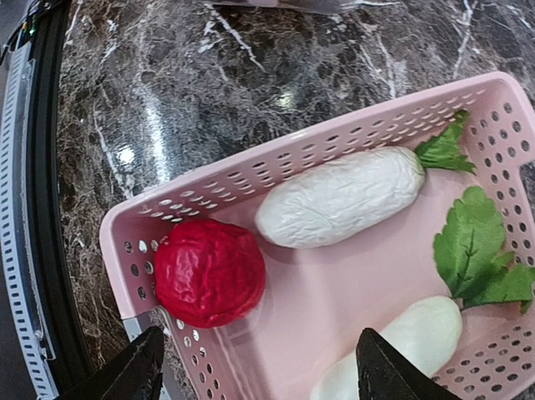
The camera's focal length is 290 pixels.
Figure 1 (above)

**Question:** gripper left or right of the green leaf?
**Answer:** Left

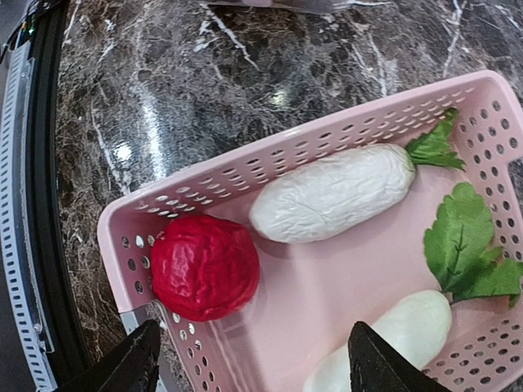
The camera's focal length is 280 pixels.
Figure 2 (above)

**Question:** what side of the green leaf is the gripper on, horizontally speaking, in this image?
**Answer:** Left

